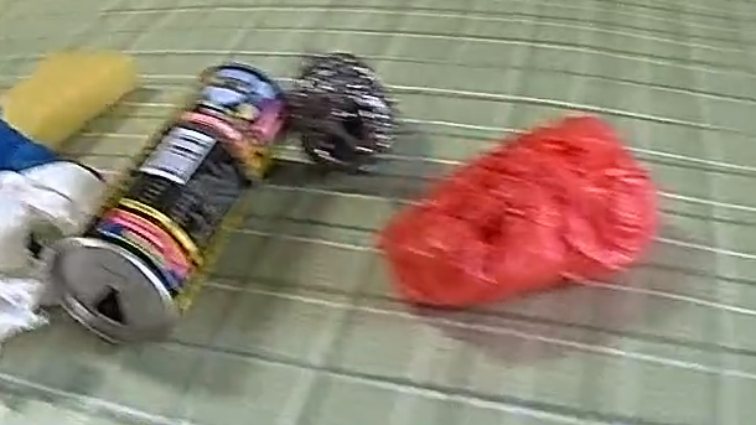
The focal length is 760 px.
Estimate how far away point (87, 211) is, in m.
0.298
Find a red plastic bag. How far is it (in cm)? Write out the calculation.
Pixel: (559, 203)
Edge pixels: (494, 149), (543, 288)
Size in the image = sqrt((543 - 494)^2 + (288 - 149)^2) = 147 px
Actual size ≈ 5.2 cm
Distance = focal length * actual size / size in the image = 760 * 5.2 / 147 = 26.9 cm
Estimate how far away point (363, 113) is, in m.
0.318
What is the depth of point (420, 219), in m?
0.260
